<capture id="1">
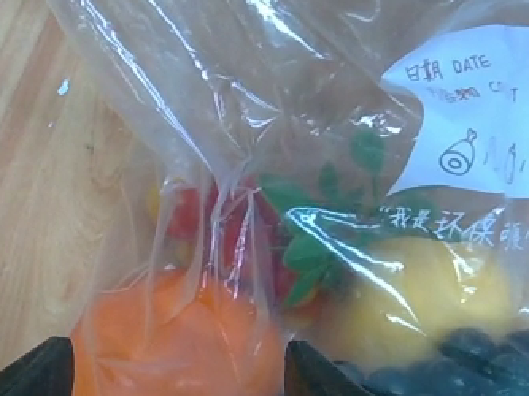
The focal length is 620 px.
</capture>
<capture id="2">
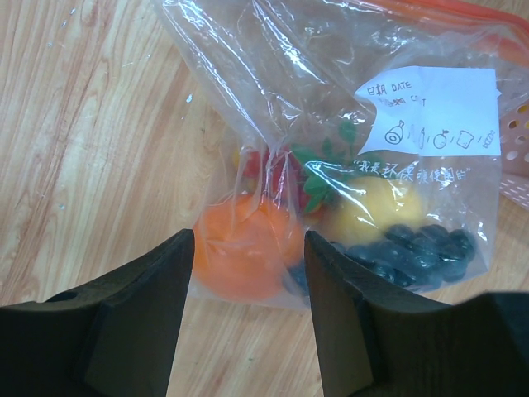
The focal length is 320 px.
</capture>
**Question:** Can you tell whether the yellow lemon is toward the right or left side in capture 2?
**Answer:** right

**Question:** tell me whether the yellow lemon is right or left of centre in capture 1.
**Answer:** right

